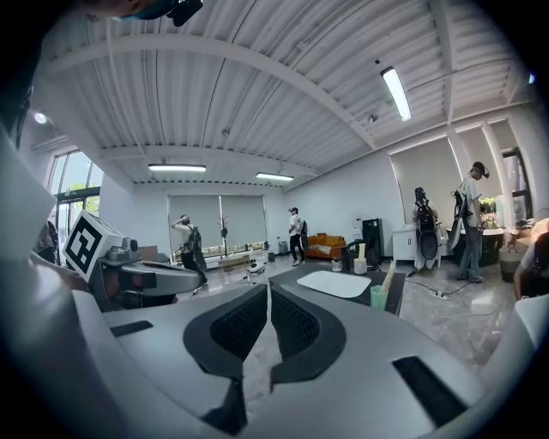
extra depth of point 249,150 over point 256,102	1.21 metres
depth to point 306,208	4.67 metres
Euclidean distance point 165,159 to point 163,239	2.41 metres
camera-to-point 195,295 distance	2.14 metres
